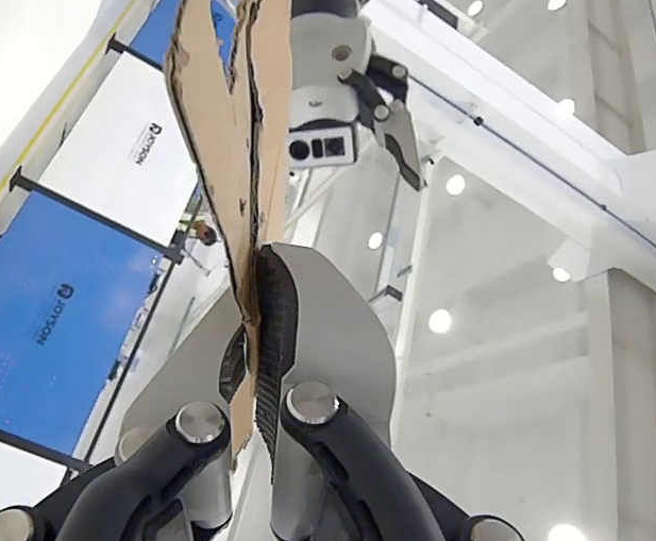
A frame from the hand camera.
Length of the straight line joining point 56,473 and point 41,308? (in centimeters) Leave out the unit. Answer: 81.0
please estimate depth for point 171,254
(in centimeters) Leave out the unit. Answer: 280.7
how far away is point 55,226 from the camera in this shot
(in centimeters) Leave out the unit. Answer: 264.5
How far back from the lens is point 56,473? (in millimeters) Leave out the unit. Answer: 2344
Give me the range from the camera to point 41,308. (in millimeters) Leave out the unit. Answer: 2501
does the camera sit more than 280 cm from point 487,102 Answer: Yep.
